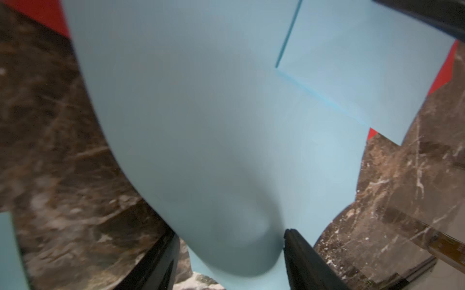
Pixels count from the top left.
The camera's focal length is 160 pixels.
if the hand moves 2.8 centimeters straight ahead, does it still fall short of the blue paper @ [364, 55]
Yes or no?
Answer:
Yes
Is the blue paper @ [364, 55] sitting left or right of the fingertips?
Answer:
The blue paper @ [364, 55]? right.
